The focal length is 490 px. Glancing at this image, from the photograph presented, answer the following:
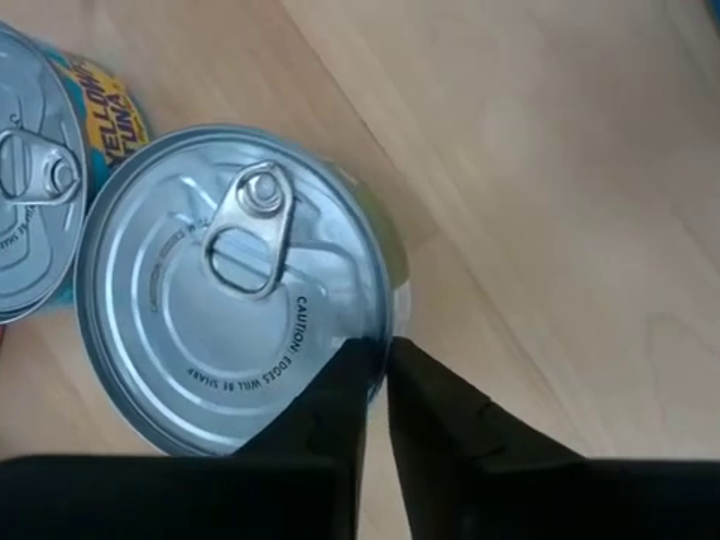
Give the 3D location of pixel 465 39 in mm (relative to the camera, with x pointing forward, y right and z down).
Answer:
(123, 26, -58)

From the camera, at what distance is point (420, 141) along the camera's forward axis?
128 mm

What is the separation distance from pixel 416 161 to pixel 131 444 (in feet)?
0.442

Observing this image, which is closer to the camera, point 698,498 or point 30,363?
point 698,498

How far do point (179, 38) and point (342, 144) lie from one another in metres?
0.062

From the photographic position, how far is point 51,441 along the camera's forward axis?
6.87 inches

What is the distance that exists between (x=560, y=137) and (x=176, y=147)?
90mm

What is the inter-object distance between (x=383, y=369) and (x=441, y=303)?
35 millimetres

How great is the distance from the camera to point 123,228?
10.8 centimetres

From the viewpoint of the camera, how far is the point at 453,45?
0.124 m

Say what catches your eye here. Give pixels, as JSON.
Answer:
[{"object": "silvery pull-ring tin", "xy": [227, 285]}]

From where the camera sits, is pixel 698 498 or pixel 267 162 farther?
pixel 267 162

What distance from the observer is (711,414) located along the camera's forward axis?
117 mm

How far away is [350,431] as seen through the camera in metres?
0.064

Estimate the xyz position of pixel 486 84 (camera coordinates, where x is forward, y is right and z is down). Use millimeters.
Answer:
(123, 31, -46)

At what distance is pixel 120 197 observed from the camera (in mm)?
107

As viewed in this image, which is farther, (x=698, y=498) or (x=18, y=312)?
(x=18, y=312)

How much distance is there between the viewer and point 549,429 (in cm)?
12.7
